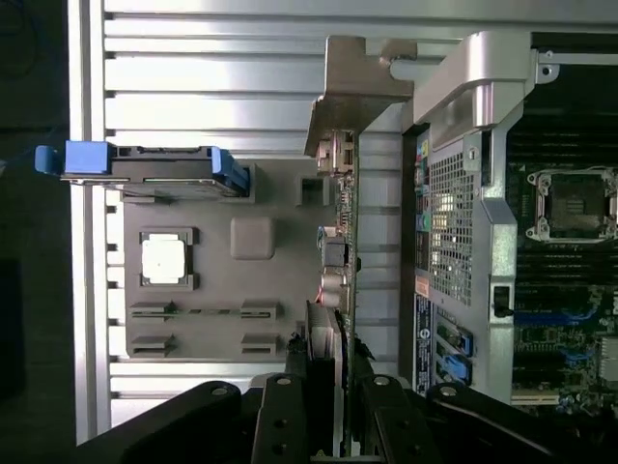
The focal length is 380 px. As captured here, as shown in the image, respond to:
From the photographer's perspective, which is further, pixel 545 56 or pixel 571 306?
pixel 571 306

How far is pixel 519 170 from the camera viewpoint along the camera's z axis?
38.5cm

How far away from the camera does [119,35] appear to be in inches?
15.57

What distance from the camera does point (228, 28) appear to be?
394 mm

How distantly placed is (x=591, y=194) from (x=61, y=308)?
4.906 feet

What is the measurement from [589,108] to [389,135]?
0.614 ft

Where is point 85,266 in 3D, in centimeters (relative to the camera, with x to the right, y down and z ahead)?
(-23.5, 3.1, 39.8)

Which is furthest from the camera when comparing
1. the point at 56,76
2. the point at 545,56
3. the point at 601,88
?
the point at 56,76

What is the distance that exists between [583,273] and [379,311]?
21.4 cm

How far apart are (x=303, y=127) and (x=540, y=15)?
27.4cm

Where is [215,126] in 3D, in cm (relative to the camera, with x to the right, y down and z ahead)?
(-9.7, -11.6, 39.8)

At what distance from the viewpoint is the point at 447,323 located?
1.070ft

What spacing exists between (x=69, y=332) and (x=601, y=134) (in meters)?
1.520

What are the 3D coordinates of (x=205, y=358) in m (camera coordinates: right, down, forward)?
(-0.109, 0.128, 0.400)

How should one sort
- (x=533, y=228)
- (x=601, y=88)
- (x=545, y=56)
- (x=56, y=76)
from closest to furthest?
(x=545, y=56) < (x=601, y=88) < (x=533, y=228) < (x=56, y=76)

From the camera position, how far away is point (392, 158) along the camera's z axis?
402 millimetres

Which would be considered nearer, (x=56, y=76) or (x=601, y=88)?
(x=601, y=88)

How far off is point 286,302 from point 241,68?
0.249 metres

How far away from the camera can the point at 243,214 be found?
15.49 inches

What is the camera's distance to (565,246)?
1.275 feet

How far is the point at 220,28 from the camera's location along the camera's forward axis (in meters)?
0.394

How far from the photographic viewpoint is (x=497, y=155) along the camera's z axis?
0.820 ft
